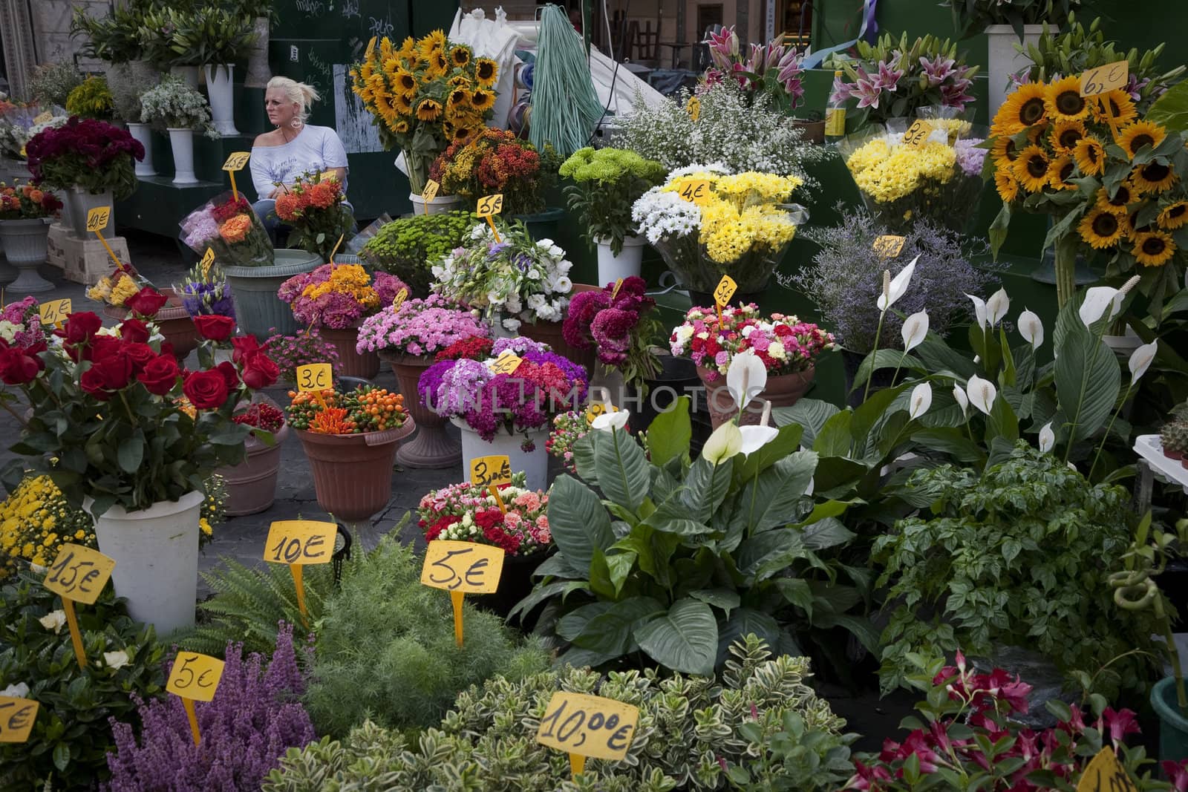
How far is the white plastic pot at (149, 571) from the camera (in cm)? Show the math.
Endpoints: (159, 502), (159, 635)
Real size: about 32.4 cm
Size in pixels = 635 - 502 = 133 px
Focal length: about 1000 px
Depth = focal length * real size / size in pixels = 1000 * 32.4 / 133 = 243.6 cm
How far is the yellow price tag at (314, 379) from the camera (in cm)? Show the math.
Endpoints: (296, 377), (333, 377)
Real size: about 12.5 cm
Size in pixels = 333 - 296 = 37 px
Depth = focal length * real size / size in pixels = 1000 * 12.5 / 37 = 337.8 cm
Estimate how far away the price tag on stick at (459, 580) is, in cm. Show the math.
Endpoints: (461, 541), (461, 646)
Real size: about 21.9 cm
Size in pixels = 646 - 541 = 105 px
Depth = focal length * real size / size in pixels = 1000 * 21.9 / 105 = 208.6 cm
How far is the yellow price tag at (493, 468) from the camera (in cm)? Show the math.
Endpoints: (469, 470), (511, 471)
Real size: about 11.6 cm
Size in pixels = sqrt((511 - 469)^2 + (471 - 470)^2) = 42 px
Depth = focal length * real size / size in pixels = 1000 * 11.6 / 42 = 276.2 cm
